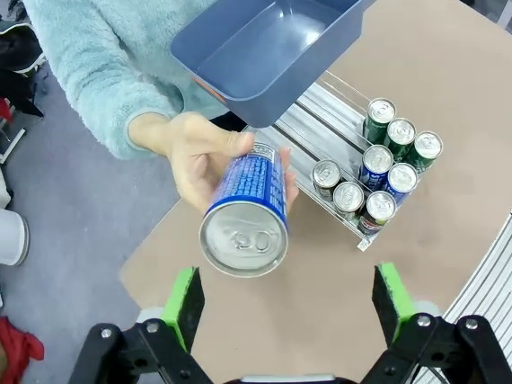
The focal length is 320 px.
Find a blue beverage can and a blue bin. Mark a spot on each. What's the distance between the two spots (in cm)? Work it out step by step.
Blue beverage can: at (401, 177), depth ≈ 51.6 cm
Blue bin: at (264, 41), depth ≈ 52.4 cm
Offset across the image ≈ 32.7 cm
Depth offset = 52.4 - 51.6 = 0.8 cm
Distance = sqrt(offset across the image^2 + depth offset^2) = sqrt(32.7^2 + 0.8^2) = 32.7 cm
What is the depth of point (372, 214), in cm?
52.1
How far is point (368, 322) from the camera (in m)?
0.581
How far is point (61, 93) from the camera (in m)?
2.081
